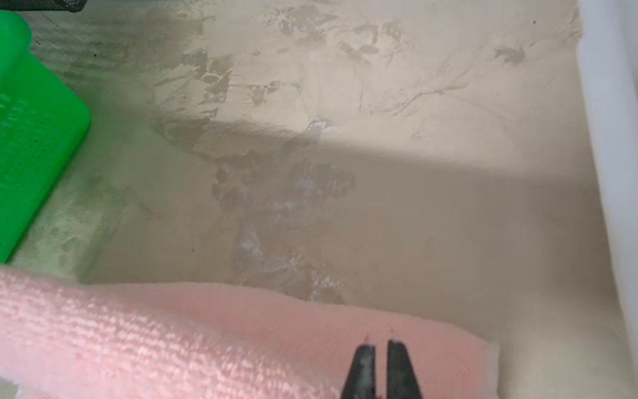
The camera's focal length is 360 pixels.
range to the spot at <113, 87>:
43.6 centimetres
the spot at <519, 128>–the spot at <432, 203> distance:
7.8 centimetres
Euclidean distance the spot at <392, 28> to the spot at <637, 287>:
26.9 centimetres
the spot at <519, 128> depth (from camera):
23.0 centimetres
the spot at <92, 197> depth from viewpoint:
38.1 centimetres
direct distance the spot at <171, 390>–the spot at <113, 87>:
39.6 centimetres
